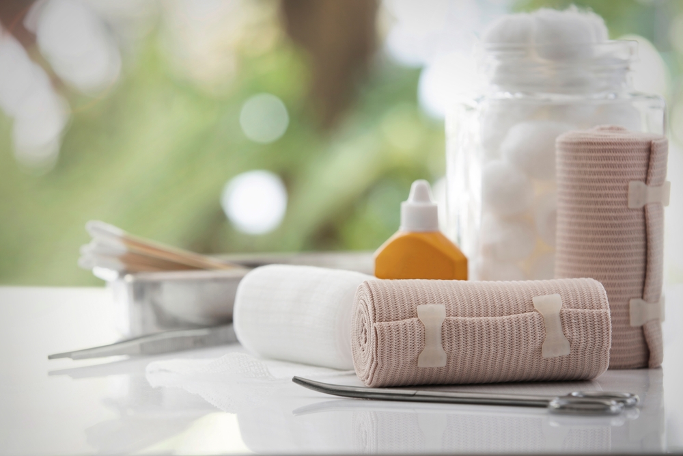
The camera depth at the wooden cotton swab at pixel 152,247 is 552 millimetres.
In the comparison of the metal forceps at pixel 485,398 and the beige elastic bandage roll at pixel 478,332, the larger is the metal forceps.
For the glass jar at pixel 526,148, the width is 93 millimetres.
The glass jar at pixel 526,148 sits 481 millimetres from the camera.
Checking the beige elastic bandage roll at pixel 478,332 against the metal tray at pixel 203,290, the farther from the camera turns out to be the metal tray.
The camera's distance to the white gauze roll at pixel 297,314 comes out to 465 millimetres.
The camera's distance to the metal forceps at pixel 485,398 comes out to 409 millimetres.
